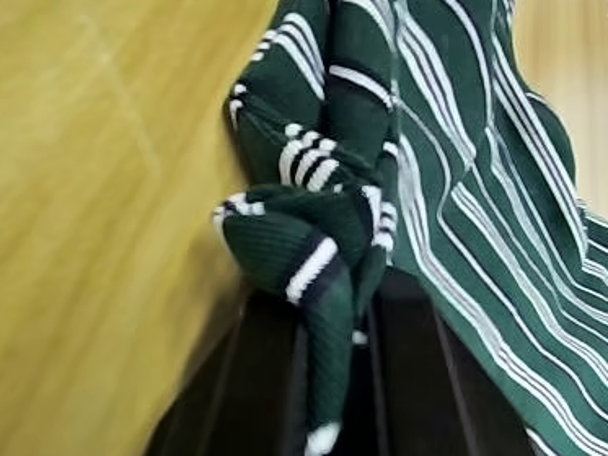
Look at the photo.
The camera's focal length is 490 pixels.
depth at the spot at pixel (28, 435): 7 centimeters
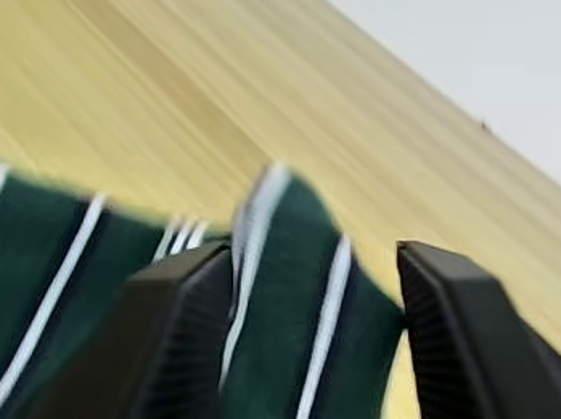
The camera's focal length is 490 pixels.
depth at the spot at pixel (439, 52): 58 centimeters
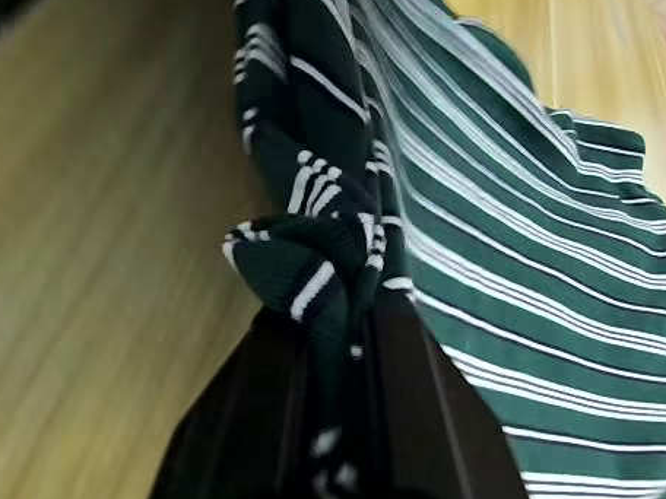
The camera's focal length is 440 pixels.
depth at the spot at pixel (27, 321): 11 centimeters
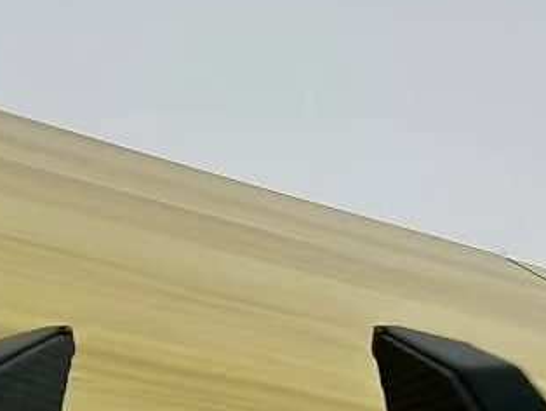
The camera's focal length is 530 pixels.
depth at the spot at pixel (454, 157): 67 centimeters
